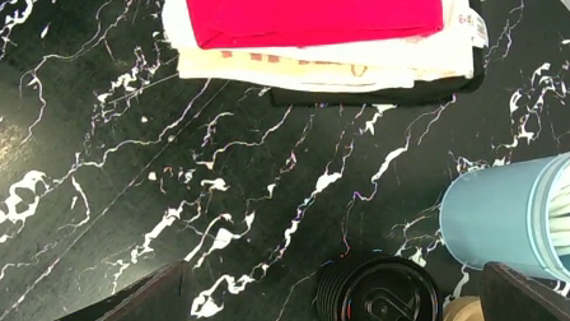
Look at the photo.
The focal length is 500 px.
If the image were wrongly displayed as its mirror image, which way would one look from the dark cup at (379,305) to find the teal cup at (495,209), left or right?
Left.
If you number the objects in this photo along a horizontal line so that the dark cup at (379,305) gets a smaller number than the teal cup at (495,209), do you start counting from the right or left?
Left.
